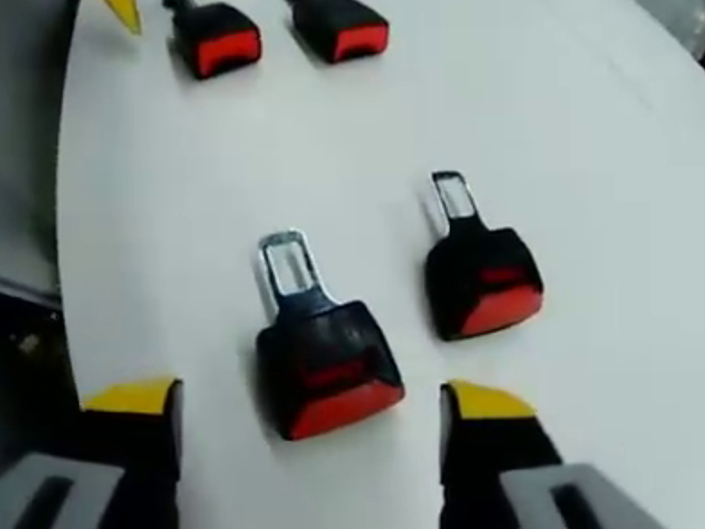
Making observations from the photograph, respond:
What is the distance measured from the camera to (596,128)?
10.68 inches

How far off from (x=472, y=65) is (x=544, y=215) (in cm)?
14.2

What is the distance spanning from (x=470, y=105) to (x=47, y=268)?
0.291 meters

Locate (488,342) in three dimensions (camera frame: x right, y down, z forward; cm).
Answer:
(6.7, 3.9, 17.7)

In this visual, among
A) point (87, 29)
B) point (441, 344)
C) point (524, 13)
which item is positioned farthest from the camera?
point (524, 13)

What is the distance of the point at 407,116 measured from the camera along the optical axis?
0.230 m

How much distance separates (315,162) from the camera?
0.665 feet

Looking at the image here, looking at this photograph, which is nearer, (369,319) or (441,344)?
(369,319)

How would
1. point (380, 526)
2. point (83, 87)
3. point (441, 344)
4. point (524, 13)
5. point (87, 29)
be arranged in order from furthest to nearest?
point (524, 13) → point (87, 29) → point (83, 87) → point (441, 344) → point (380, 526)

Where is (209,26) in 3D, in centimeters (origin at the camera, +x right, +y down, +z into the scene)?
(-8.9, -15.5, 19.9)

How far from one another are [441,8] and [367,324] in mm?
332

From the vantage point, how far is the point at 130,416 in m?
0.077

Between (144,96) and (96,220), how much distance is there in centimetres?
9.7

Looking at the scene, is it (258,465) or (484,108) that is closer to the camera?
(258,465)

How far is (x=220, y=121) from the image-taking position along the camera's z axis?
20.5 cm

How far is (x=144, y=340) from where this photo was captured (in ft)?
0.488

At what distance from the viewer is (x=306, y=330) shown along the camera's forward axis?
14.1cm

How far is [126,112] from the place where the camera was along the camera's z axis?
0.198 m

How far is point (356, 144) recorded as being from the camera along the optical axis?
213 mm

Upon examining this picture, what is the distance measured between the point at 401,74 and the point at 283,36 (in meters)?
0.096

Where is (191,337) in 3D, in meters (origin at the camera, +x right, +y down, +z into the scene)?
(-0.069, 0.033, 0.154)

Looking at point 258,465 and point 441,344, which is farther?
point 441,344

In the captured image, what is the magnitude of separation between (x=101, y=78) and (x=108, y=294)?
172 millimetres
